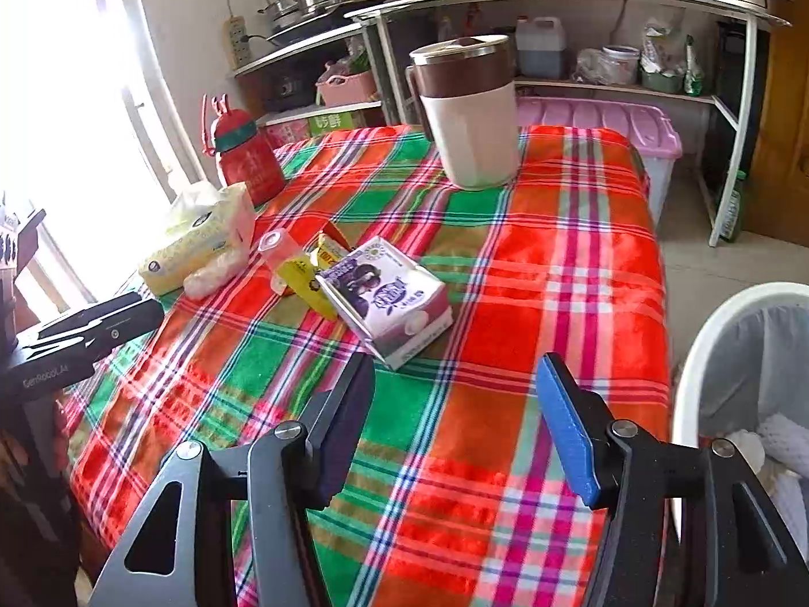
the purple milk carton depth:
19.0 centimetres
the purple milk carton aperture needed:
5.4 centimetres
